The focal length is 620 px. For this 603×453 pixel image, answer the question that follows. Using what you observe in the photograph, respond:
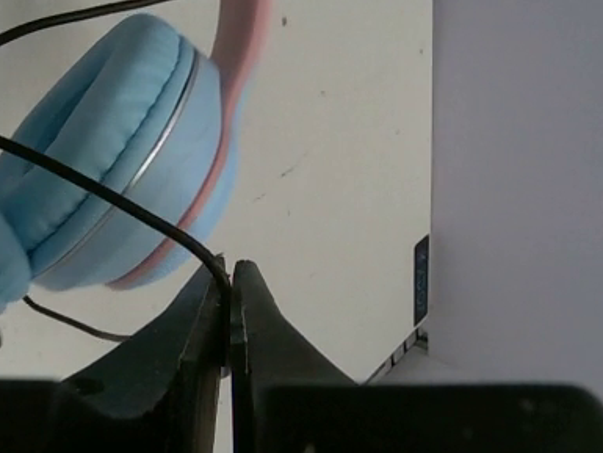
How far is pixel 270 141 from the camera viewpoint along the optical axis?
0.448 m

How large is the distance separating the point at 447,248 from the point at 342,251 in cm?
18.9

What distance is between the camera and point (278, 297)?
504mm

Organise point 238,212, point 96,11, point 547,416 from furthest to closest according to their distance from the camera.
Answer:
point 238,212 > point 96,11 > point 547,416

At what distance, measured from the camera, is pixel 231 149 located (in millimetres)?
199

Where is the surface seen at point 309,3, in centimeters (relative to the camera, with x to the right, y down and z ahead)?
(0.5, -16.4, 44.6)

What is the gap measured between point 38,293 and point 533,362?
0.556m

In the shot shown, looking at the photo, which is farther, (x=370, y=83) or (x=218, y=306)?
(x=370, y=83)

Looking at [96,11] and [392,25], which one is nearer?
[96,11]

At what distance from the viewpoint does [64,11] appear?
299mm

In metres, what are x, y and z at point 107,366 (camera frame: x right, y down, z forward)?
(-0.026, 0.019, 0.081)

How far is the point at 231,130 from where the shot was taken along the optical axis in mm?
198

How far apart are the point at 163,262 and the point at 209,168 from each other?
0.033m

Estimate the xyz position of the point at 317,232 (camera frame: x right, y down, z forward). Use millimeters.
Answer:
(12, 5, 524)

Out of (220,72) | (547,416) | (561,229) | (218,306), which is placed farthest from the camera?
(561,229)

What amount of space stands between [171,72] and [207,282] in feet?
0.264

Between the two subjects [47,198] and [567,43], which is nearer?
[47,198]

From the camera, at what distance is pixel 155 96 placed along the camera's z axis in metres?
0.173

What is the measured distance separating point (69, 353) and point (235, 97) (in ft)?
0.738

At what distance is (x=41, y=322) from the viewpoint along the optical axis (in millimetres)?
334

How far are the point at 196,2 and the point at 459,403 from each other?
367 millimetres

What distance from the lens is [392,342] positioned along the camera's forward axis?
2.269 feet

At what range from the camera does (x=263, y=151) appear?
0.446 m
